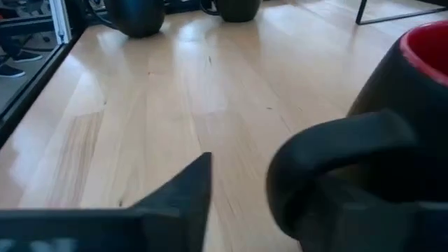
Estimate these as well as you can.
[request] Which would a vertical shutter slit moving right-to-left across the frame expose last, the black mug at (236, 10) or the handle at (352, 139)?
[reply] The black mug.
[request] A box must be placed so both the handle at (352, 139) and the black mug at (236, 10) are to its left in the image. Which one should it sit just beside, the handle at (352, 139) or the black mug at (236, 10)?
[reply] The handle.
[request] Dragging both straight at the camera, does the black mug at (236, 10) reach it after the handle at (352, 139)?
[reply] Yes.
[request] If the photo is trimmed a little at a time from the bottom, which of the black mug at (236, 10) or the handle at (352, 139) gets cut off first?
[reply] The handle.
